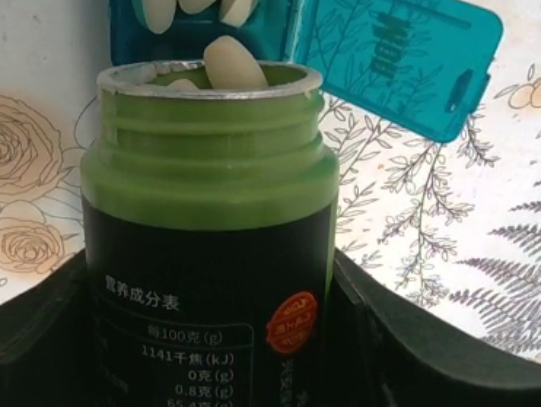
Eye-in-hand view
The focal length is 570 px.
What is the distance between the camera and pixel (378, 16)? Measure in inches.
4.4 inches
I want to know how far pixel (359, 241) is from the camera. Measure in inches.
8.4 inches
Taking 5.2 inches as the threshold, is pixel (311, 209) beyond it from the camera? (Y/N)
N
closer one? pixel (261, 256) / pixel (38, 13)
Pixel (261, 256)
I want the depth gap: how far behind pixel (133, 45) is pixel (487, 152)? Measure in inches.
2.7 inches
